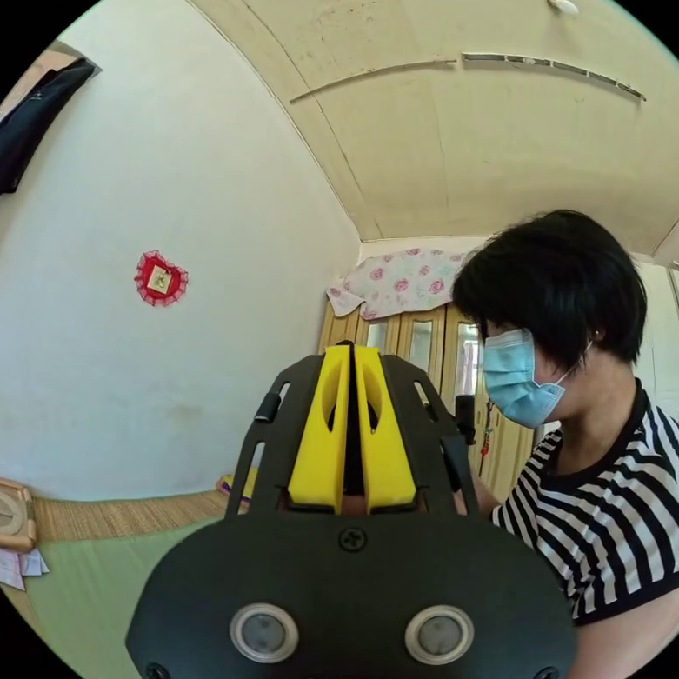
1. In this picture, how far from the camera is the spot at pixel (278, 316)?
2.00 m.
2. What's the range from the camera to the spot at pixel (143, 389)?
1.04 m.
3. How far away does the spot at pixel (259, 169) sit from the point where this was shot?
1.55 m.
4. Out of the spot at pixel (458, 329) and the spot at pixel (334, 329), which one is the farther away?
The spot at pixel (334, 329).
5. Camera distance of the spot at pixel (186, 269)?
1.23 m.
